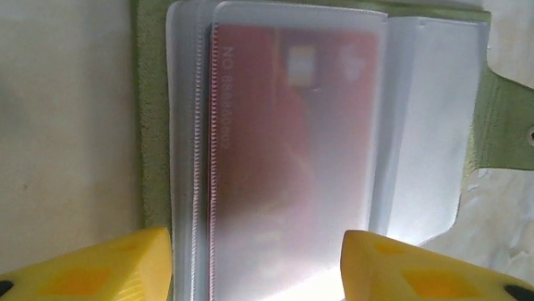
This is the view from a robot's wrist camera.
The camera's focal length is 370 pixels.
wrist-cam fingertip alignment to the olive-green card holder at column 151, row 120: 2.7 centimeters left, then 2.9 centimeters up
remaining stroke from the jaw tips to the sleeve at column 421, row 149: 5.8 centimeters
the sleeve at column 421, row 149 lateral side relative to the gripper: right
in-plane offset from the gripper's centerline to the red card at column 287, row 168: 0.9 centimeters right, then 1.0 centimeters up
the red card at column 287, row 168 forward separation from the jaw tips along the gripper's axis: 2.2 centimeters
